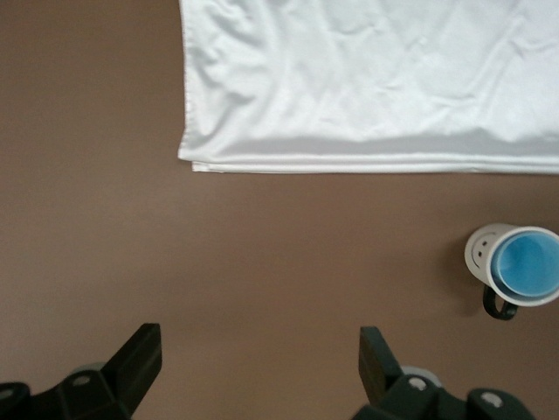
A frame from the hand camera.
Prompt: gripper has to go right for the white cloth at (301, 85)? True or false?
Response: True

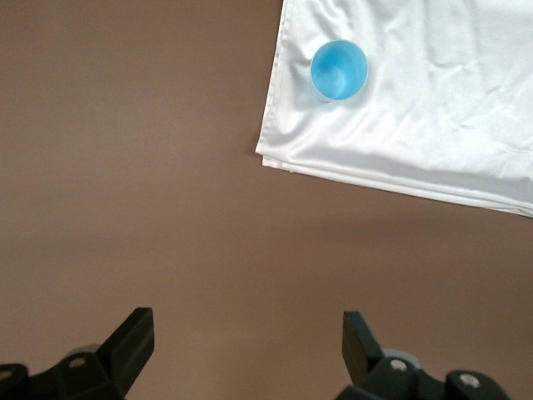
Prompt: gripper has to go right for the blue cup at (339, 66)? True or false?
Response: True

